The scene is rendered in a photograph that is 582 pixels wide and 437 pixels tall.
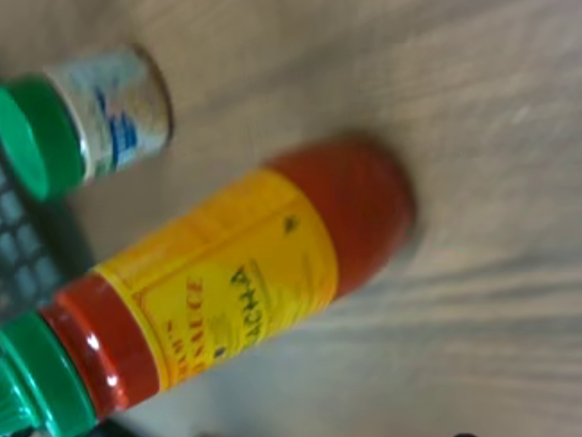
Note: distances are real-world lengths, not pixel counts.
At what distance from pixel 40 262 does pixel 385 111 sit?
1.451ft

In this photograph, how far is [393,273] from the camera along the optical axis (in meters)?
0.260

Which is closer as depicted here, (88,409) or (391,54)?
(88,409)

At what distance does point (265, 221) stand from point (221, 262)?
0.022 m

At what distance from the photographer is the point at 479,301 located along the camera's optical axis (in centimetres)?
23.1

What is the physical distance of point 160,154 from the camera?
0.378 metres

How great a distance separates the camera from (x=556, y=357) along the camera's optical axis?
8.48 inches

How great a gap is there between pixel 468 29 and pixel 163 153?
0.229 metres

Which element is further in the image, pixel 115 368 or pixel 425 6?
pixel 425 6

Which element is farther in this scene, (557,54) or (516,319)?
(516,319)

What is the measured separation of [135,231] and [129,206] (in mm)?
24

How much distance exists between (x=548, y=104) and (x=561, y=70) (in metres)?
0.011

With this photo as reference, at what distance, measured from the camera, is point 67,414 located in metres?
0.158

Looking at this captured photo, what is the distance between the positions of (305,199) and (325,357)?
15.4cm

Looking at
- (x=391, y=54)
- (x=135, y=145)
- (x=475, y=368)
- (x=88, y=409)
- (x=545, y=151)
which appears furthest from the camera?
(x=135, y=145)

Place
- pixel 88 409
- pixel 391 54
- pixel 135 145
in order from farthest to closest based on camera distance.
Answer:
pixel 135 145 > pixel 391 54 > pixel 88 409

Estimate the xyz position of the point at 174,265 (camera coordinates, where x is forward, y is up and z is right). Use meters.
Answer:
(0.177, -0.015, -0.036)

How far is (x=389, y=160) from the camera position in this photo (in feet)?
0.766

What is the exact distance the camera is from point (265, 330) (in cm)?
19.5

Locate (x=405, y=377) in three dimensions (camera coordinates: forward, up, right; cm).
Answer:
(28.4, -7.7, 5.5)

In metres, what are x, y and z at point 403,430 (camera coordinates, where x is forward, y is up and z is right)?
(0.304, -0.111, 0.058)

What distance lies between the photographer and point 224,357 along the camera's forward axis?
19.1 centimetres

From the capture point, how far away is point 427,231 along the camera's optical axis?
0.776ft
